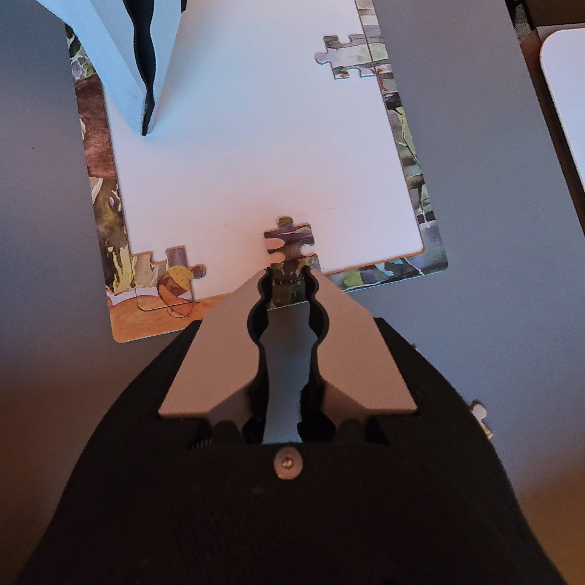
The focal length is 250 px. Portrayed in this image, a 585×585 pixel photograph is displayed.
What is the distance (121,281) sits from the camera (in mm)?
147

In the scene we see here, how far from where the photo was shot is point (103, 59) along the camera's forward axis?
11.8cm

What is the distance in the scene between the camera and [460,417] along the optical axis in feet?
0.203

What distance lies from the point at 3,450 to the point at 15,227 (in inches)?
4.85

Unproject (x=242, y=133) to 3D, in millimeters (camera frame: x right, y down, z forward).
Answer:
(-33, -107, 165)

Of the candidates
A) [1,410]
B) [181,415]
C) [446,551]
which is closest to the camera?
[446,551]

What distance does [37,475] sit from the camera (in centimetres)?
13.1

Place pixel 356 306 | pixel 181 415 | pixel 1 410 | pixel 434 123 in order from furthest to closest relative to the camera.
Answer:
pixel 434 123 > pixel 1 410 > pixel 356 306 > pixel 181 415

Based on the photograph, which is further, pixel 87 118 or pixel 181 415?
pixel 87 118

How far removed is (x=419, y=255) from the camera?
0.168 m

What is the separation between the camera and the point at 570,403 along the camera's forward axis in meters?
0.166

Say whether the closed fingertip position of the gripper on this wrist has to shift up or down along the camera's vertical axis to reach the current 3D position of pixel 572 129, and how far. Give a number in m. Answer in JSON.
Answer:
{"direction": "up", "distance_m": 0.112}

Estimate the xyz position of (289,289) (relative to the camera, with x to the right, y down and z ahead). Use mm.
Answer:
(-2, -2, 156)

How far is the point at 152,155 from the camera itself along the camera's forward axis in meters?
0.158

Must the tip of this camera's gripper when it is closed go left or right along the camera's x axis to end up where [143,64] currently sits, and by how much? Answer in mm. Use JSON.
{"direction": "left", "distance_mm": 80}

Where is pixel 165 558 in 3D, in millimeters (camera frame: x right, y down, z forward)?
(-20, 42, 39)

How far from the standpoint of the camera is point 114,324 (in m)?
0.144

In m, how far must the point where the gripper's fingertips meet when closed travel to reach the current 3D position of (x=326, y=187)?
0.065

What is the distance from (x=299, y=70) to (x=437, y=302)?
0.190 meters

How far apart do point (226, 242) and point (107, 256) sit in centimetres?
7.1

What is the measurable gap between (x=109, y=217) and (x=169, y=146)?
0.194 feet

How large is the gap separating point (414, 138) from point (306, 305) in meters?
0.145

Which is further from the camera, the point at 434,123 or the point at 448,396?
the point at 434,123

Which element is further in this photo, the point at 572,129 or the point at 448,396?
the point at 572,129

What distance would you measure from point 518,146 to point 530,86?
0.181 feet

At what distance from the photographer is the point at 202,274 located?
0.499 feet

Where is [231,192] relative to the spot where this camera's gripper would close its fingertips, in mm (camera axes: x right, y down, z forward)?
(-38, -52, 7)
